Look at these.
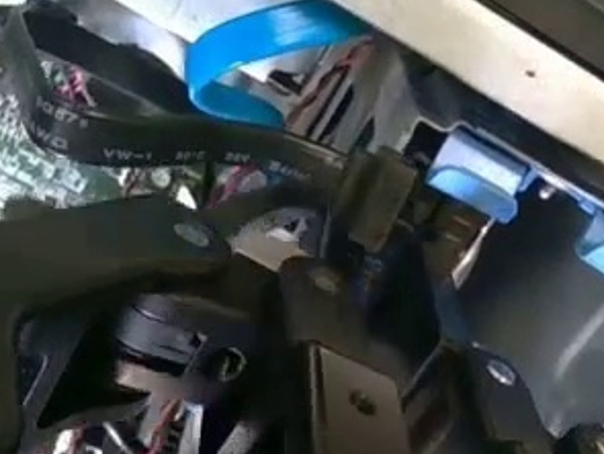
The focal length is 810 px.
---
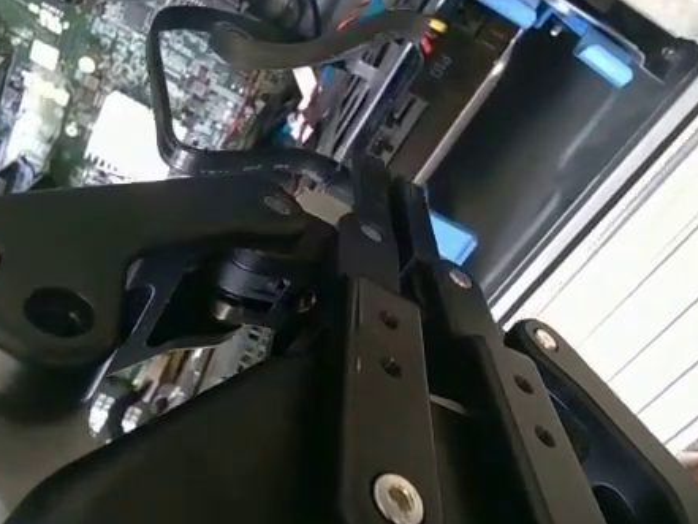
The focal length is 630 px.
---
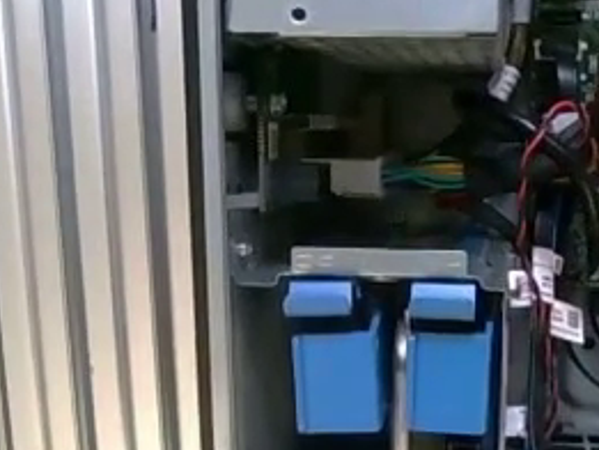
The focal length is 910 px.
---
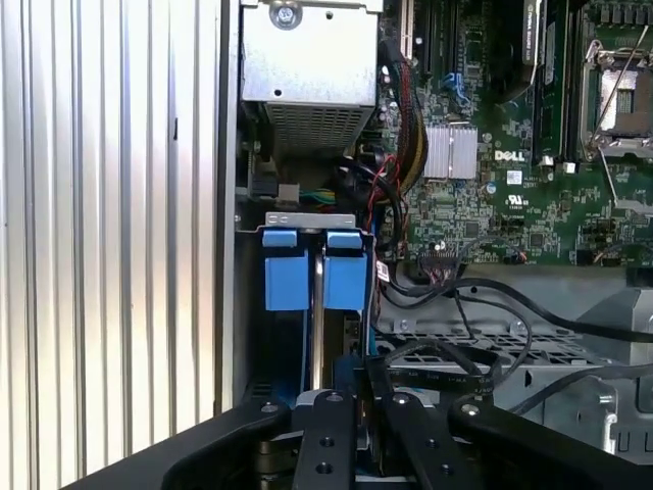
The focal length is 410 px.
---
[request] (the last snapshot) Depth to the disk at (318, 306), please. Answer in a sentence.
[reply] The disk at (318, 306) sits about 20.6 cm away.
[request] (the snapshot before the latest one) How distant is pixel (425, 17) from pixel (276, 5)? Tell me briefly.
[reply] Best guess: 3.4 cm.
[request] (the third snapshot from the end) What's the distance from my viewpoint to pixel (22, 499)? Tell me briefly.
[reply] About 6.0 cm from the camera.
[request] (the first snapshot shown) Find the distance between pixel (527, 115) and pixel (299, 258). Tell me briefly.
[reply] Around 4.2 cm.
